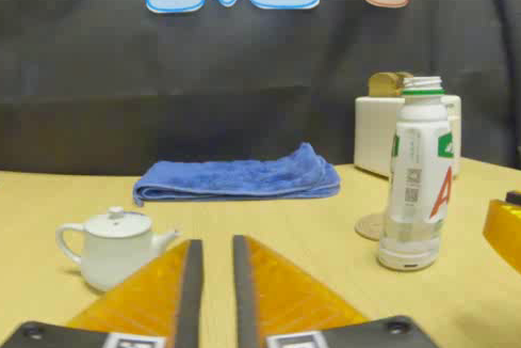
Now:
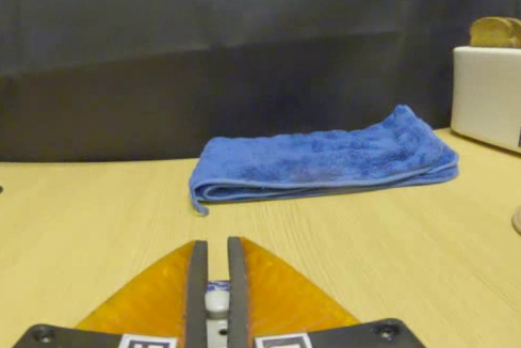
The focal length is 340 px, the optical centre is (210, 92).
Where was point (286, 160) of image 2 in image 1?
[201, 175]
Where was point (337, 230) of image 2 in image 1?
[223, 220]
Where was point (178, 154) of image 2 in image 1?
[131, 172]
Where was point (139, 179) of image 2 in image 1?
[99, 186]
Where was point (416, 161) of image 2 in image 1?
[299, 181]
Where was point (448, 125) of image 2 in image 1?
[352, 160]
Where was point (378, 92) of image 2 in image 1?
[291, 132]
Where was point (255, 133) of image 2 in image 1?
[189, 159]
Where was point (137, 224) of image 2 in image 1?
[93, 210]
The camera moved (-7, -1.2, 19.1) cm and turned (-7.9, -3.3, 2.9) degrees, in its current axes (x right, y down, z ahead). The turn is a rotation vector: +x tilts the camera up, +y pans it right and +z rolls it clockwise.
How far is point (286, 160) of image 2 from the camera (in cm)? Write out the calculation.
Match in image 1: (201, 175)
Lens distortion: too large to triangulate
Depth by eye ≈ 43.4 cm
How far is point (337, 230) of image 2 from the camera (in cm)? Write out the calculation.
Match in image 1: (223, 220)
Lens distortion: too large to triangulate
Depth by eye ≈ 30.0 cm
